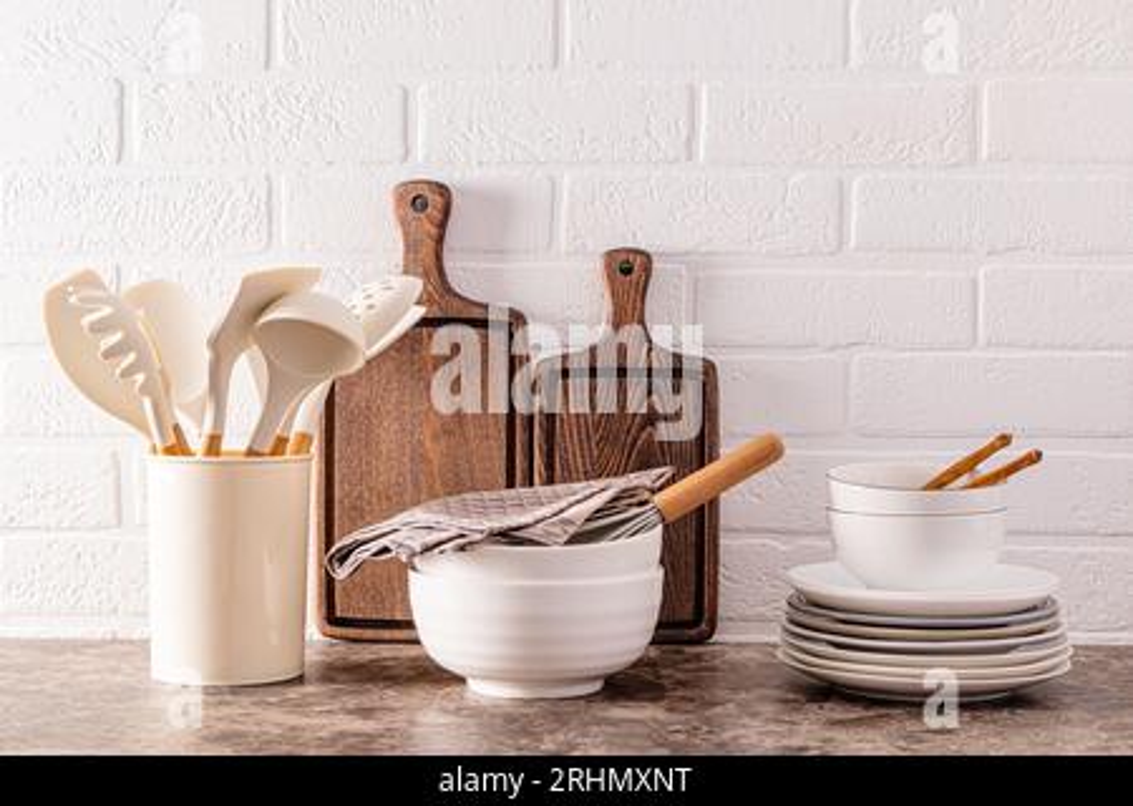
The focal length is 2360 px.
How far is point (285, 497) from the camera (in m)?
1.64
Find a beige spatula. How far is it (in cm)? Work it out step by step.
Pixel: (240, 338)
Endpoints: (202, 452), (275, 270)
Apparent span = √((275 - 202)² + (452 - 270)²) = 196 px
Actual span ≈ 13.3 cm
Distance = focal length × actual span / apparent span = 2360 × 13.3 / 196 = 160.1 cm
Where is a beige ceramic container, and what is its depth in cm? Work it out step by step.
Pixel: (227, 567)
Endpoints: (225, 683), (230, 459)
Apparent span = √((230 - 225)² + (683 - 459)²) = 224 px
Actual span ≈ 15.5 cm
Distance = focal length × actual span / apparent span = 2360 × 15.5 / 224 = 163.3 cm
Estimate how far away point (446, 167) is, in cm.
182.6
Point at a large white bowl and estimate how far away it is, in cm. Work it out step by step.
Pixel: (535, 630)
Endpoints: (419, 630), (655, 625)
Apparent span = √((655 - 419)² + (630 - 625)²) = 236 px
Actual span ≈ 15.9 cm
Distance = focal length × actual span / apparent span = 2360 × 15.9 / 236 = 159.0 cm
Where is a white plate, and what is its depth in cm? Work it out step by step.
Pixel: (927, 658)
Endpoints: (784, 643), (1068, 651)
Apparent span = √((1068 - 784)² + (651 - 643)²) = 284 px
Actual span ≈ 19.3 cm
Distance = focal length × actual span / apparent span = 2360 × 19.3 / 284 = 160.4 cm
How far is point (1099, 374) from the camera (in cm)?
181.8
